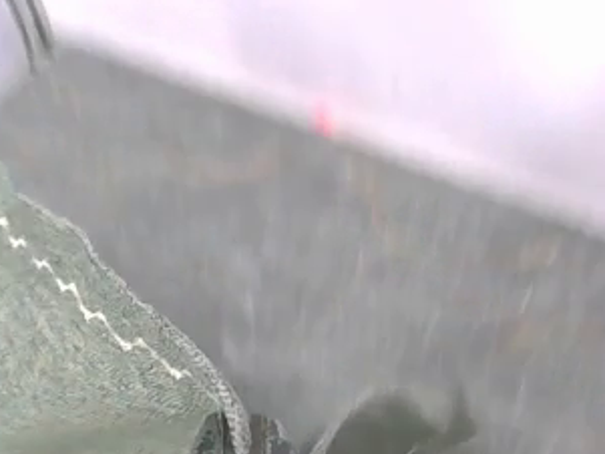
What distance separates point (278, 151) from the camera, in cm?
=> 80.0 centimeters
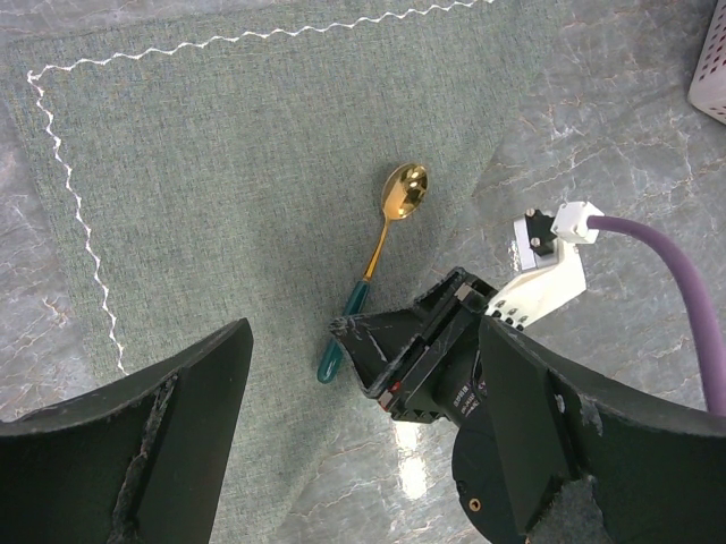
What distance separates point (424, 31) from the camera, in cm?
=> 36.8 centimeters
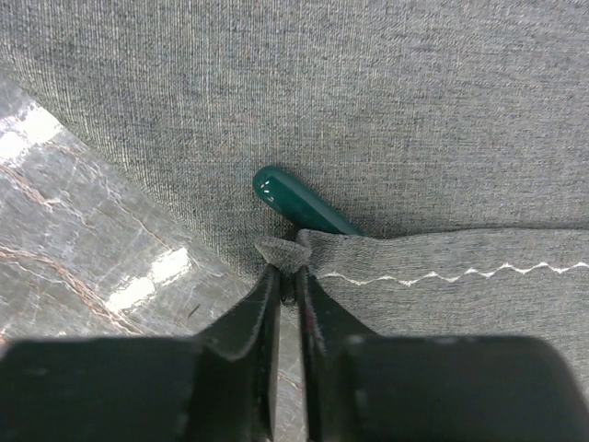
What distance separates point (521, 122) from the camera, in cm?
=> 16.8 centimeters
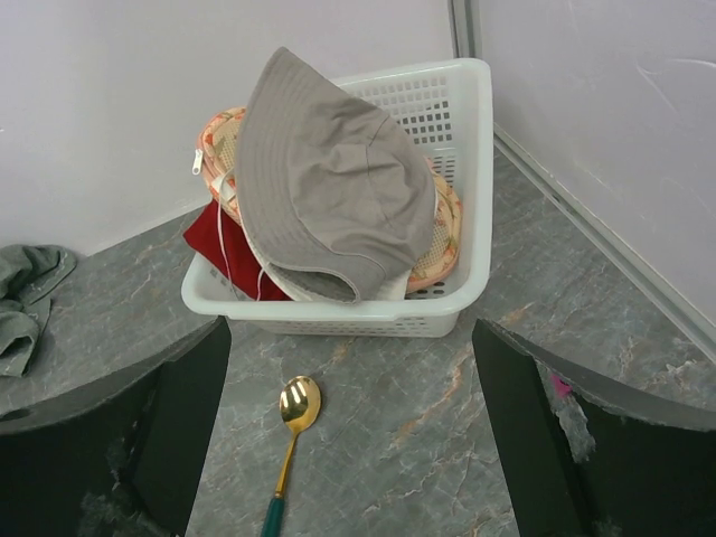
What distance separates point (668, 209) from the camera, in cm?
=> 36.7 centimeters
